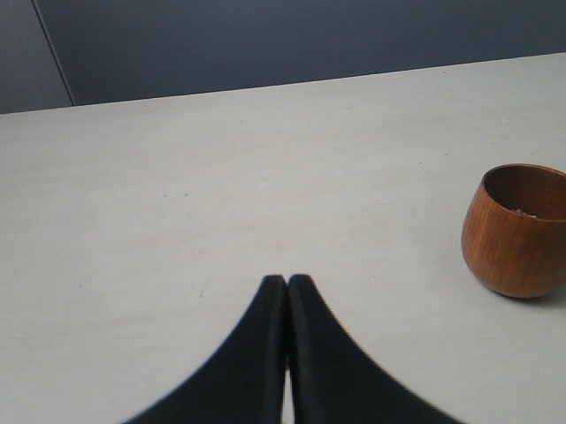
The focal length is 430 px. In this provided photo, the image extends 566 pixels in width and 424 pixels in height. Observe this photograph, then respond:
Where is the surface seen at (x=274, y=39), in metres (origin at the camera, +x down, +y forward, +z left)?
(-0.313, 0.890, 0.014)

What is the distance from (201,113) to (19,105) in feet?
1.70

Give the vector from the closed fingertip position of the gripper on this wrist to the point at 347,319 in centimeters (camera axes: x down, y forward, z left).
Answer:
(5.8, 18.8, -4.4)

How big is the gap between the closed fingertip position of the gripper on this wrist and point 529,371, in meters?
0.23

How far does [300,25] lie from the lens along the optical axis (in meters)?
0.88

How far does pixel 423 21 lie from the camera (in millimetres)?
900

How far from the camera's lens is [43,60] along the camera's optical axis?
92.5 centimetres

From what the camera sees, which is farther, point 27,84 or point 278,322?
point 27,84

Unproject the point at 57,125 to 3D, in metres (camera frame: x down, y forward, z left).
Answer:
(-0.090, 0.591, 0.301)

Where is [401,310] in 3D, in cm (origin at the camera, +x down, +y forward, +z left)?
(8.4, 31.1, -8.5)

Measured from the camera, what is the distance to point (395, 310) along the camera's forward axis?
0.31 meters

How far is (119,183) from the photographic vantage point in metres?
0.47

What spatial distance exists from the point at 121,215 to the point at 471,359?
1.053 feet

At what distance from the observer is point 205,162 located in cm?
49.5

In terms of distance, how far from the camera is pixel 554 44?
0.96 m

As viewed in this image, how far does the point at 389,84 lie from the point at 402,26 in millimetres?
324

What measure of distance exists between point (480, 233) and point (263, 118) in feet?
1.14

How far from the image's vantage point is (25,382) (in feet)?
0.93

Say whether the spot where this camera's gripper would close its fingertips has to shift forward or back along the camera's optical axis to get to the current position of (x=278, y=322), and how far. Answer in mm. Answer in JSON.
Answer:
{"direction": "back", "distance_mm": 29}

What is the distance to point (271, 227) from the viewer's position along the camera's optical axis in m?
0.39

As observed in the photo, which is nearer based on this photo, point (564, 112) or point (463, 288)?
point (463, 288)

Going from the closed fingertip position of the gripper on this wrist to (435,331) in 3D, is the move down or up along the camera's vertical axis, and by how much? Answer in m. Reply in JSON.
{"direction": "down", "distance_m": 0.062}

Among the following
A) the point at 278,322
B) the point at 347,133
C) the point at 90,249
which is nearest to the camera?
the point at 278,322

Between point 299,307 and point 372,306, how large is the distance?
0.23m

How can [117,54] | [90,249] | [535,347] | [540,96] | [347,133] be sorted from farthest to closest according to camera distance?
[117,54]
[540,96]
[347,133]
[90,249]
[535,347]

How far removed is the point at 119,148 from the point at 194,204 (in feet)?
0.53

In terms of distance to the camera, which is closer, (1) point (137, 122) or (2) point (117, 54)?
(1) point (137, 122)
